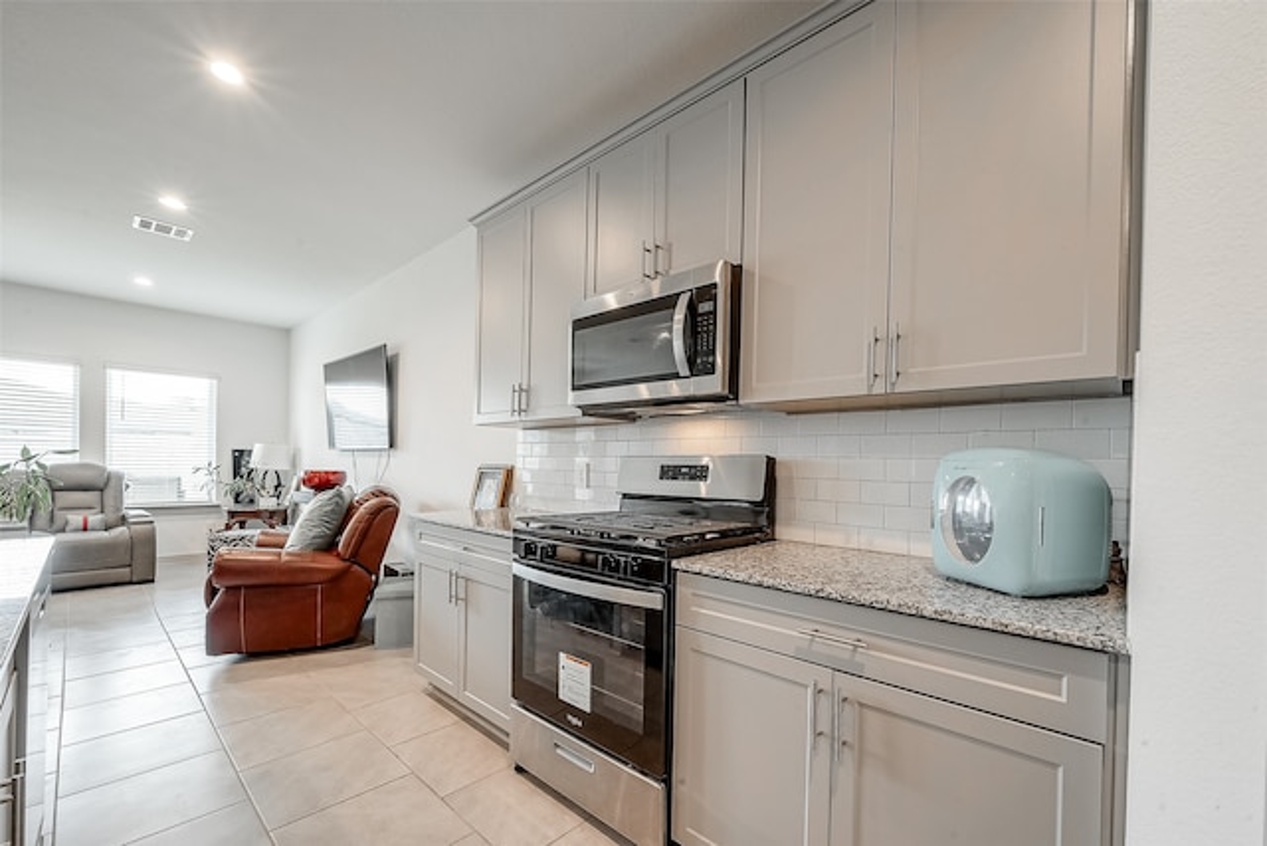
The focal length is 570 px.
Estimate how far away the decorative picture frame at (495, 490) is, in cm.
349.4
